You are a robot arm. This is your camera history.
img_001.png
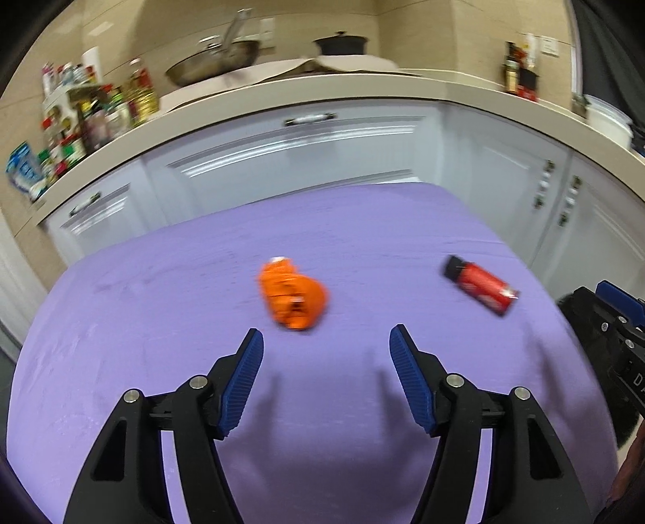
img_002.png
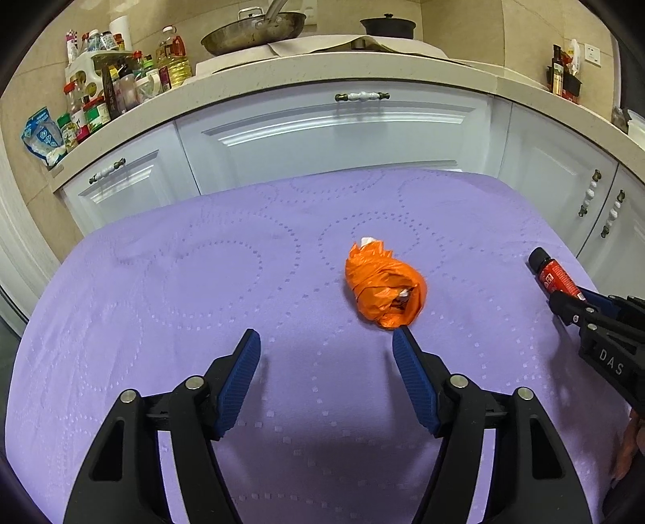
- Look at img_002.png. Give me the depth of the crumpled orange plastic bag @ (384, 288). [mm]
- 132 mm
